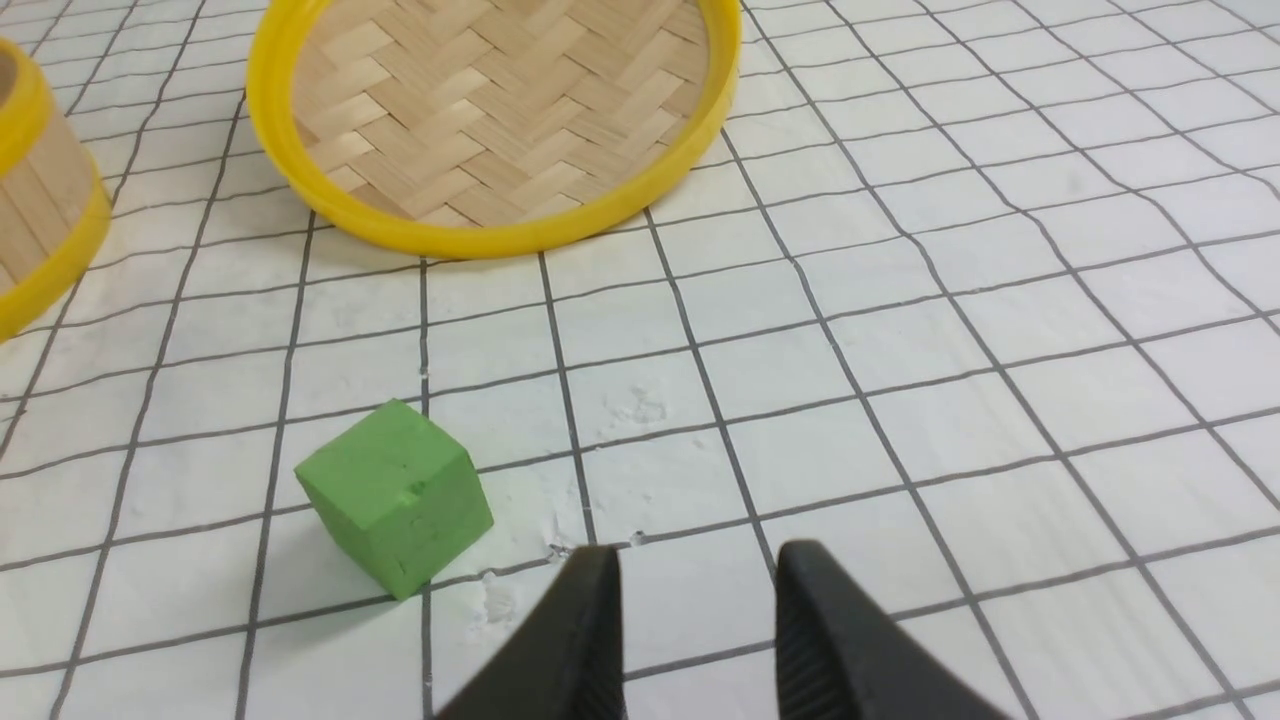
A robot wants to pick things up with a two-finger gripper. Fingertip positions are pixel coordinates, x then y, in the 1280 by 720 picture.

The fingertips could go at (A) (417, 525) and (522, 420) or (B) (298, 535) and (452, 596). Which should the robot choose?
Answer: B

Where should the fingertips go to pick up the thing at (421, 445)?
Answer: [[296, 618], [510, 454]]

